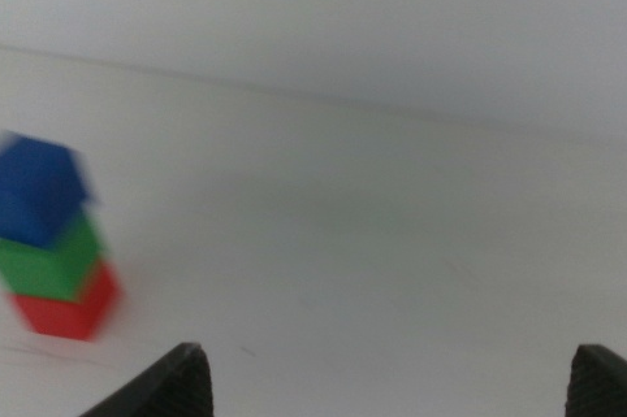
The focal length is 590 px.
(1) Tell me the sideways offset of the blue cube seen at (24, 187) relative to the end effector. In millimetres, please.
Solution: left 206 millimetres
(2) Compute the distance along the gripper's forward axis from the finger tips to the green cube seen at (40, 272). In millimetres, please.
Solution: 254 millimetres
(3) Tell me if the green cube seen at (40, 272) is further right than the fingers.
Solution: no
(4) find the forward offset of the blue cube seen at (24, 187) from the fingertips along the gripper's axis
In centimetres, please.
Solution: 23 centimetres
